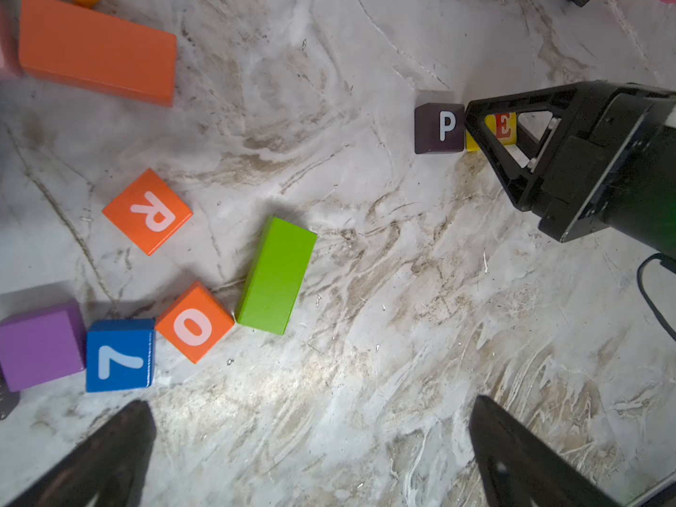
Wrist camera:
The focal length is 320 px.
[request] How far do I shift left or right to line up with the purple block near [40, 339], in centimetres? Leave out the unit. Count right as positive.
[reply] -12.5
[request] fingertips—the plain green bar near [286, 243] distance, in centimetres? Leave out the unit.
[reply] 9.8
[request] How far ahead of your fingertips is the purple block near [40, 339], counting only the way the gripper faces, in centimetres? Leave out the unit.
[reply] 4.8
